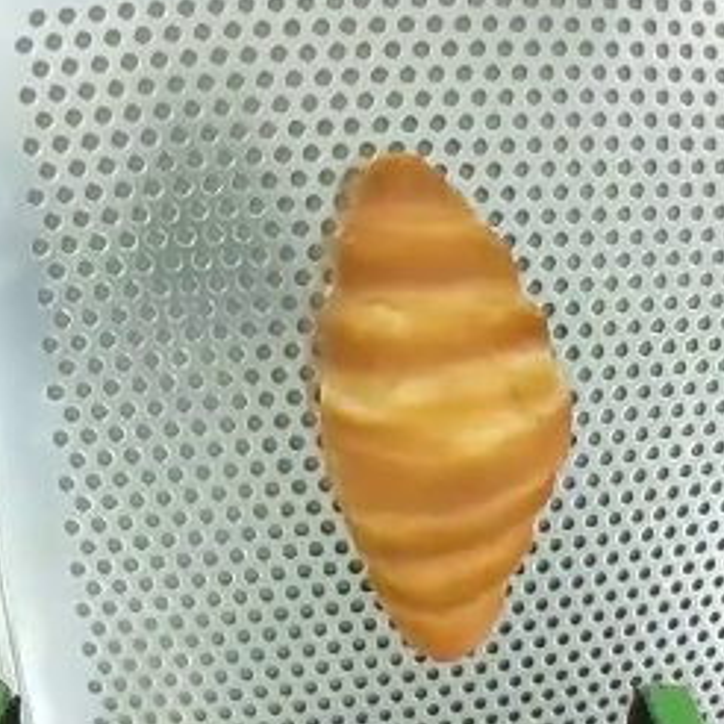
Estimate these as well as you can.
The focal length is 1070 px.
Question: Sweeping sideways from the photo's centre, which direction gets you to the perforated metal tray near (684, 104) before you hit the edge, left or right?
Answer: Right.

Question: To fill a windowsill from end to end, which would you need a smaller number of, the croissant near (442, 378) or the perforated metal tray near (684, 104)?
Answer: The perforated metal tray.

